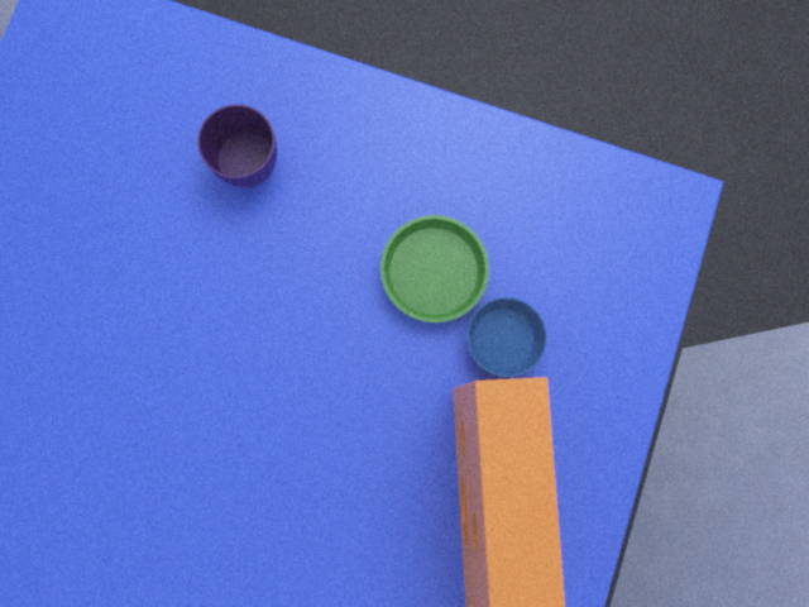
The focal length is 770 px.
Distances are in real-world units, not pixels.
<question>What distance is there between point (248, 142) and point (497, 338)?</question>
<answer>~275 millimetres.</answer>
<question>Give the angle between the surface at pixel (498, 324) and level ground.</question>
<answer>~0 degrees.</answer>
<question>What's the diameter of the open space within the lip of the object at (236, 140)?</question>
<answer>~59 millimetres.</answer>
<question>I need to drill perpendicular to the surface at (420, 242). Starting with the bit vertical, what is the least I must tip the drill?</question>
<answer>~0 degrees.</answer>
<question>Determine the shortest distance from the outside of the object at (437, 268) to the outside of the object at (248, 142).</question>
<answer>~114 millimetres.</answer>
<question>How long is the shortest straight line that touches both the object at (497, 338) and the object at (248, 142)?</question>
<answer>~208 millimetres.</answer>
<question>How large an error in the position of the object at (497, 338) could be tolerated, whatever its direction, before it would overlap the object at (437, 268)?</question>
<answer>~4 millimetres.</answer>
